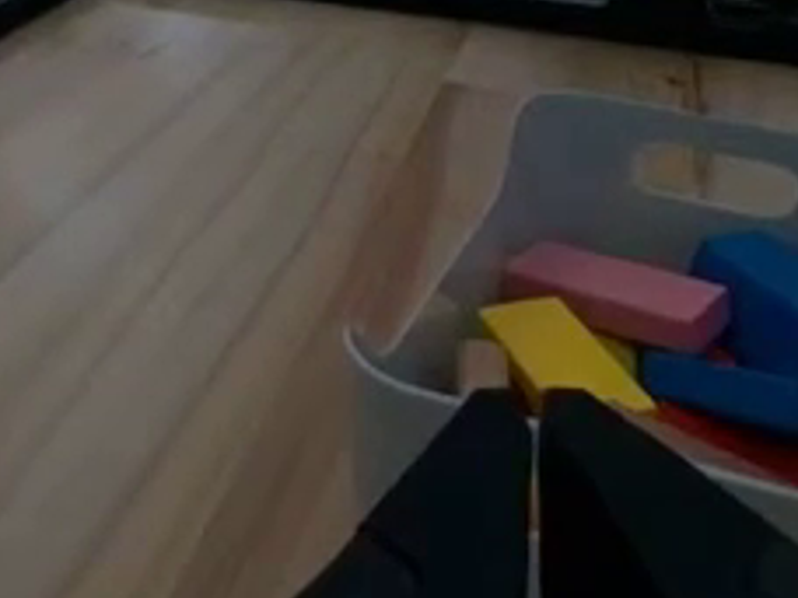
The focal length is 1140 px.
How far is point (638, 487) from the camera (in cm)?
8.2
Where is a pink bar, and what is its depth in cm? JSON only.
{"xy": [649, 305], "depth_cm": 35.3}
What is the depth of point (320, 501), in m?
0.323
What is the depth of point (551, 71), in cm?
66.2
